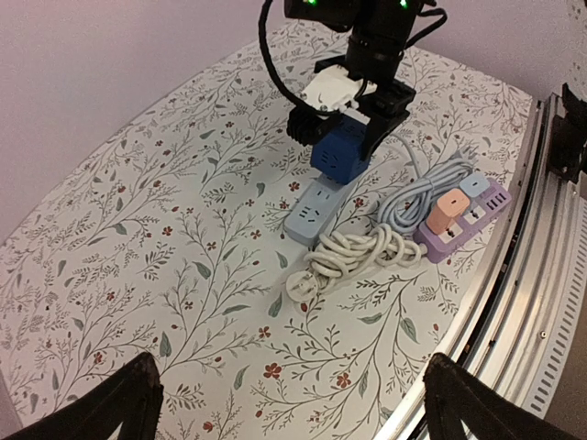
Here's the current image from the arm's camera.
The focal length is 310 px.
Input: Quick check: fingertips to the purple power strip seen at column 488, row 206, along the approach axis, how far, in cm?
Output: about 27.4 cm
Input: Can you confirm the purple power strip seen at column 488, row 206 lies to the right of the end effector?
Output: yes
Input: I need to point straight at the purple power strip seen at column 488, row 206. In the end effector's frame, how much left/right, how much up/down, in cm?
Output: right: 26.4 cm and down: 5.5 cm
